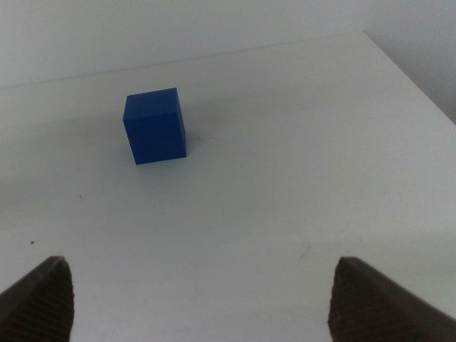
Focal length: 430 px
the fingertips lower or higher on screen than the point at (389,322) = higher
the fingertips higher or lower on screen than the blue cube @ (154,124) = lower
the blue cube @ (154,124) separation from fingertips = 29.0 centimetres
